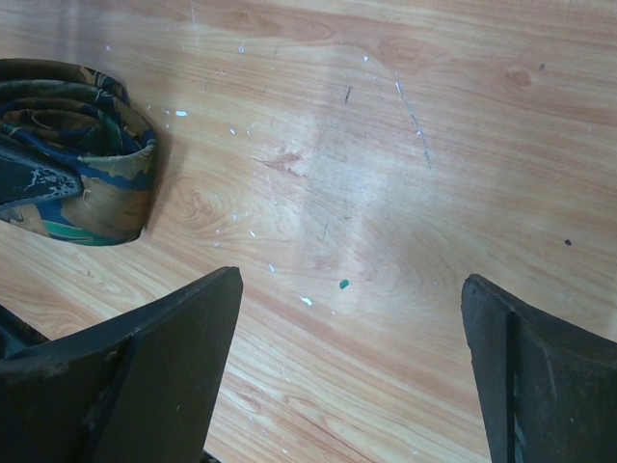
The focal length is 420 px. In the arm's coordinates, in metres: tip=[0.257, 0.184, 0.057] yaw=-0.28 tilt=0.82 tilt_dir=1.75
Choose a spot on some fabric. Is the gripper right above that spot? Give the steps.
Fabric: at (52, 103)
Going straight down, the gripper lands at: (393, 255)
Error right in the image ≈ -0.178 m
Error up in the image ≈ 0.075 m
Image right, in the arm's axes = (cos(yaw), sin(yaw)) = (cos(-0.28), sin(-0.28)) = (0.961, -0.276)
Image up, in the arm's axes = (-sin(yaw), cos(yaw)) = (0.276, 0.961)
Move = error right × image right + error up × image up = -0.178 × (0.961, -0.276) + 0.075 × (0.276, 0.961) = (-0.150, 0.121) m
New position = tip + move = (0.257, 0.184) + (-0.150, 0.121) = (0.107, 0.305) m
Distance to move = √((-0.150)² + 0.121²) = 0.193 m
Lined up (within 0.02 m)? 0.193 ≥ 0.02, so no
